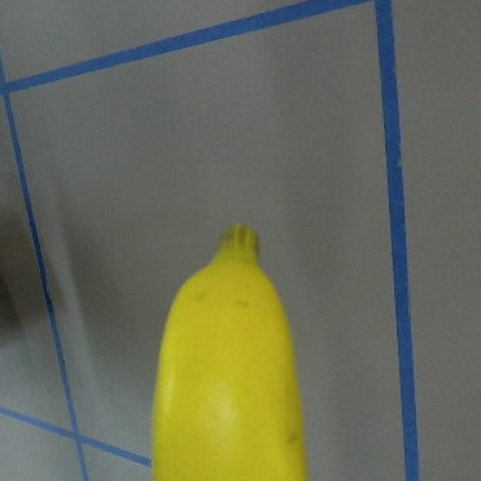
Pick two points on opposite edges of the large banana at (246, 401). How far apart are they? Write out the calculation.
Physical span ≈ 3.5 cm
Edge pixels: (154, 412), (299, 396)
Span in pixels = sqrt((299 - 154)^2 + (412 - 396)^2) = 146 px
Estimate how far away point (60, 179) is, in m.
0.594
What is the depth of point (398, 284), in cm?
39.6
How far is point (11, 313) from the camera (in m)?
0.724
